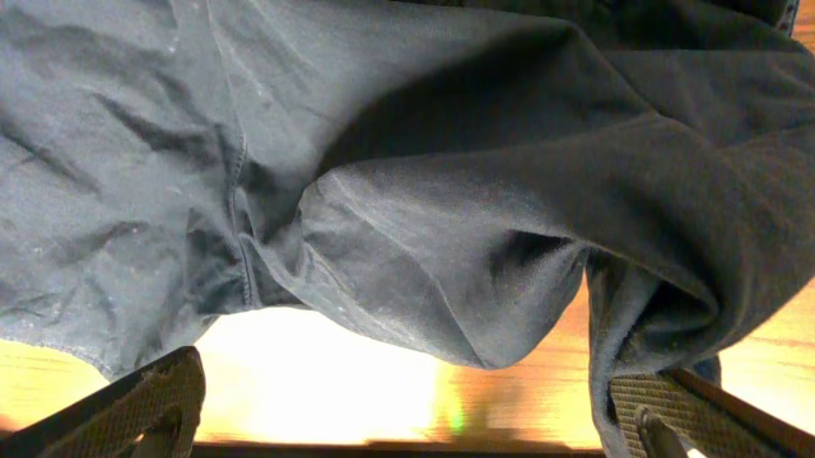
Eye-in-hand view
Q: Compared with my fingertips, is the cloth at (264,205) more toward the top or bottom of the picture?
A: The cloth at (264,205) is closer to the top edge than the fingertips.
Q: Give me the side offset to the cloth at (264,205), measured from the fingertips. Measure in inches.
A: Roughly 3.1 in left for the cloth at (264,205).
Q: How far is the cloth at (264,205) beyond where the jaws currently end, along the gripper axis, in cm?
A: Around 14.4 cm forward.
